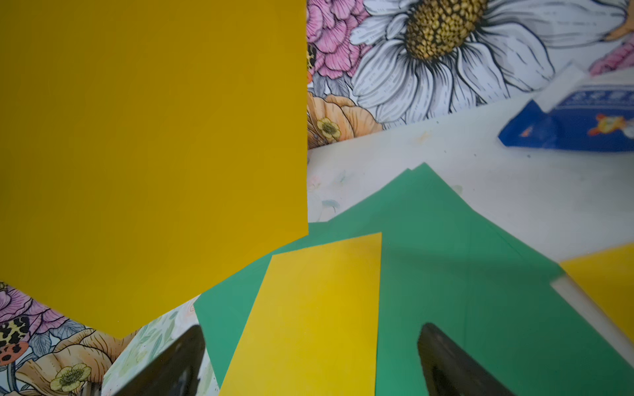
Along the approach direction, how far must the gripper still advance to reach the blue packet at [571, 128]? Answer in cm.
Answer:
15.2
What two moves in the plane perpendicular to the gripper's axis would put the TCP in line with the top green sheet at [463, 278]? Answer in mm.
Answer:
139 right, 58 down
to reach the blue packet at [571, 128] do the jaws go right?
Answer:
yep
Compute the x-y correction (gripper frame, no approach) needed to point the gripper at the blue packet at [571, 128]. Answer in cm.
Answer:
23.8 right, 5.7 up
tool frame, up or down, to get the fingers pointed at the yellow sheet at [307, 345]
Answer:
down
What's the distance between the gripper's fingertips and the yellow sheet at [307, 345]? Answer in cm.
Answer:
18.8
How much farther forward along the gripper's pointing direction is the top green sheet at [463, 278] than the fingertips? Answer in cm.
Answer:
9.4
